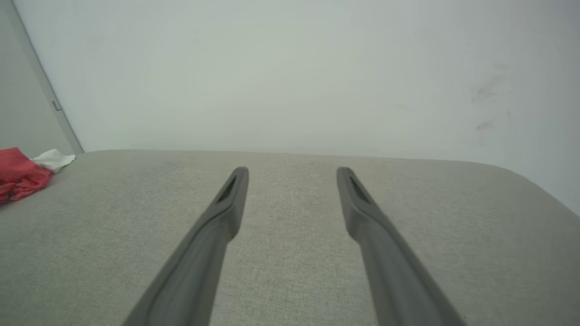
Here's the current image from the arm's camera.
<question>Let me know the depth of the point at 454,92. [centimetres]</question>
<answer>54.1 centimetres</answer>
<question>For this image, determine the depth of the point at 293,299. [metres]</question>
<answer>0.205 metres</answer>
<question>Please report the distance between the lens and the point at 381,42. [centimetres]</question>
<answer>53.0 centimetres</answer>
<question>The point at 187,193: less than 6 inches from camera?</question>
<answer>no</answer>
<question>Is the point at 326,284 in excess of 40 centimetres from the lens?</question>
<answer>no</answer>
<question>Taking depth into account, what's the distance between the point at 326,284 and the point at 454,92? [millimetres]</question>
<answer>579 millimetres</answer>
